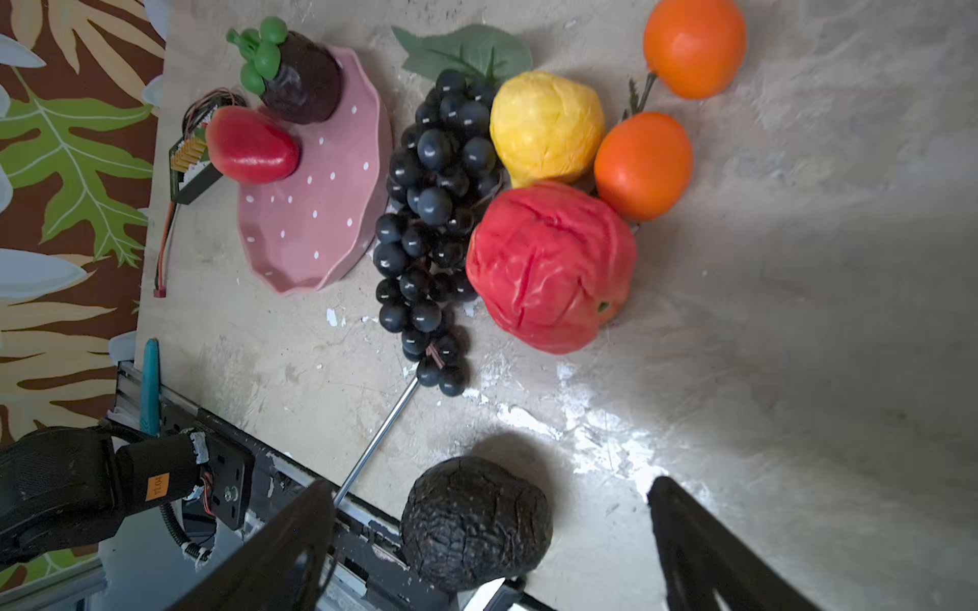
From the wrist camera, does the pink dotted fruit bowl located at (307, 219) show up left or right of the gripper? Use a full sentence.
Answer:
To reach the pink dotted fruit bowl located at (307, 219), the hand has to go left.
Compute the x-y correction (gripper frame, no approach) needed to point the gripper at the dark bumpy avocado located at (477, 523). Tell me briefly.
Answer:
Go 0.6 centimetres left and 6.9 centimetres down.
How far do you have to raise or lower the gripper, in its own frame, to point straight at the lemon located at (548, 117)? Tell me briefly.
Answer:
You'd move 8.9 centimetres up.
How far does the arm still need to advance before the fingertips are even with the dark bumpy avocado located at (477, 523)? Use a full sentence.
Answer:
The dark bumpy avocado located at (477, 523) lies ahead of the gripper tips, along the gripper axis, by 3.9 centimetres.
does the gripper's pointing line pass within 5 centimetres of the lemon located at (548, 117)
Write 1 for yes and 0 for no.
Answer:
0
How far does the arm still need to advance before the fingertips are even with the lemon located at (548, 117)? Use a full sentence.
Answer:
The along-axis distance from the fingertips to the lemon located at (548, 117) works out to 10.9 centimetres.
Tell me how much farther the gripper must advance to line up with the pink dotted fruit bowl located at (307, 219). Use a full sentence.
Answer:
Along where the gripper points, the separation between its tips and the pink dotted fruit bowl located at (307, 219) is 23.7 centimetres.
